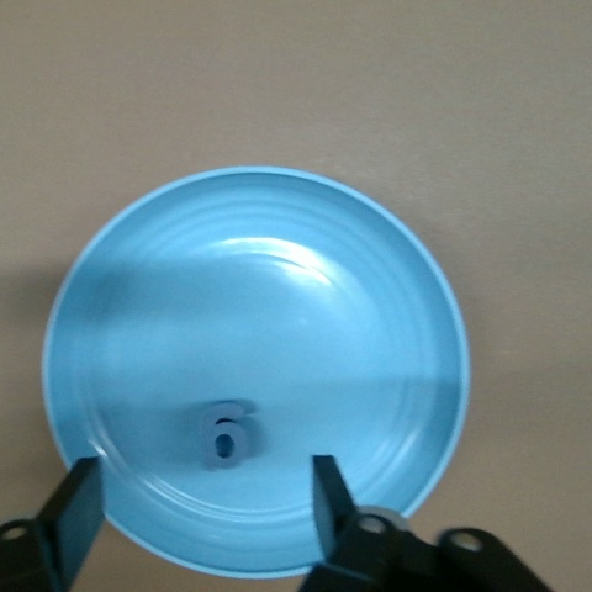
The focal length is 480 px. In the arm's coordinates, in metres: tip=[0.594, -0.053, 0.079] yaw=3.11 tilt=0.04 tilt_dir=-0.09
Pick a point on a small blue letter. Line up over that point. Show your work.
Small blue letter: at (226, 437)
Going straight down, the gripper lands at: (221, 398)
Error right in the picture ≈ 0.002 m
Error up in the picture ≈ -0.020 m
Picture right, in the arm's axes = (cos(yaw), sin(yaw)) = (cos(3.11), sin(3.11)) = (-1.000, 0.032)
Picture up, in the arm's axes = (-sin(yaw), cos(yaw)) = (-0.032, -1.000)
Move = error right · picture right + error up · picture up = 0.002 · (-1.000, 0.032) + (-0.020) · (-0.032, -1.000) = (-0.001, 0.020) m
New position = tip + move = (0.594, -0.053) + (-0.001, 0.020) = (0.593, -0.033) m
Distance to move = √((-0.001)² + 0.020²) = 0.02002 m
Already lined up (within 0.02 m)? 0.02002 ≥ 0.02, so no
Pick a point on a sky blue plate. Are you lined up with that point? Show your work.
Sky blue plate: at (334, 283)
Going straight down, the gripper lands at: (221, 398)
Error right in the picture ≈ 0.056 m
Error up in the picture ≈ 0.058 m
Picture right, in the arm's axes = (cos(yaw), sin(yaw)) = (cos(3.11), sin(3.11)) = (-1.000, 0.032)
Picture up, in the arm's axes = (-sin(yaw), cos(yaw)) = (-0.032, -1.000)
Move = error right · picture right + error up · picture up = 0.056 · (-1.000, 0.032) + 0.058 · (-0.032, -1.000) = (-0.058, -0.056) m
New position = tip + move = (0.594, -0.053) + (-0.058, -0.056) = (0.536, -0.109) m
Distance to move = √((-0.058)² + (-0.056)²) = 0.081 m
Lined up (within 0.02 m)? 0.081 ≥ 0.02, so no
